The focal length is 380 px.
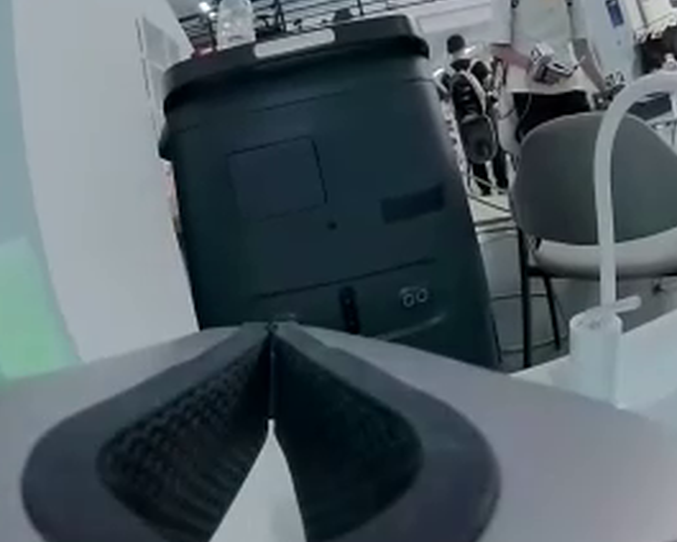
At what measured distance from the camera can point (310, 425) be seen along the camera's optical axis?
0.348 ft

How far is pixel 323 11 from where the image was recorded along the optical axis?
523.6 centimetres

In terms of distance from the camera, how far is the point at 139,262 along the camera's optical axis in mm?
377

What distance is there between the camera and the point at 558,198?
2.521ft

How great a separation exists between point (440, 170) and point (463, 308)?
0.26 metres

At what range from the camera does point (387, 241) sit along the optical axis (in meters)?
0.67

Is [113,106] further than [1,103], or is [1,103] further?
[113,106]

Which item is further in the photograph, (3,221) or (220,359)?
(3,221)

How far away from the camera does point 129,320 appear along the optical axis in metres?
0.35

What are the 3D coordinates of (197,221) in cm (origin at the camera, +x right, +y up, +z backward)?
(-24.1, 7.8, -63.9)

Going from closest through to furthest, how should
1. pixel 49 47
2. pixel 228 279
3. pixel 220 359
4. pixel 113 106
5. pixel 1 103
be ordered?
pixel 220 359, pixel 1 103, pixel 49 47, pixel 113 106, pixel 228 279

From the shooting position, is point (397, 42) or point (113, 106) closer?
point (113, 106)

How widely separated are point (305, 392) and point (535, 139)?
31.05 inches

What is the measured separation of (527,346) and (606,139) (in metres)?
0.90

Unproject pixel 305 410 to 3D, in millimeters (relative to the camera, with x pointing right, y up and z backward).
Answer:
(-8, -37, -107)

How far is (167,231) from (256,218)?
198 millimetres

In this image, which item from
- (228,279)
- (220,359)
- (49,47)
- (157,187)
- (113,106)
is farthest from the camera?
(228,279)

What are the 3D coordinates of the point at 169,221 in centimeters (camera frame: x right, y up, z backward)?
(-21.4, 5.5, -46.4)

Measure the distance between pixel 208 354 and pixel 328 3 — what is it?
6.61 m

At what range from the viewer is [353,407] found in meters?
0.09

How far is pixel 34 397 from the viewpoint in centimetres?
6.2

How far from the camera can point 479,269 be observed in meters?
0.75

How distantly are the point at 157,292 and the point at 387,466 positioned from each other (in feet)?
1.29
